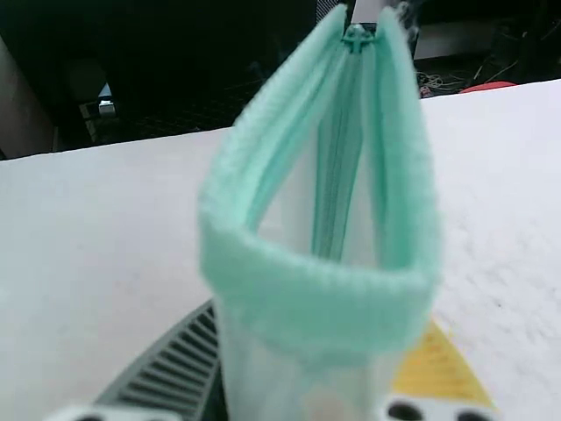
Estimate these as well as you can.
Measure the straight-line distance from the spot at pixel <458, 294> to the spot at pixel <466, 168>. Use cm. -> 15.7
Is the spot at pixel <473, 48> or the spot at pixel <466, 168> the nearer one? -> spot at pixel <466, 168>
Kindly provide the distance between the spot at pixel <61, 305> and the spot at pixel <125, 321>. Use cm. -> 5.6
Could you estimate how far the spot at pixel <60, 319> is from the camera, in cm? -> 29.1
Let me know the depth of the spot at pixel <64, 331>. Use cm. -> 28.3
What is the direct line distance between the spot at pixel <60, 319> and the spot at pixel <473, 48>, in cm? -> 234.7
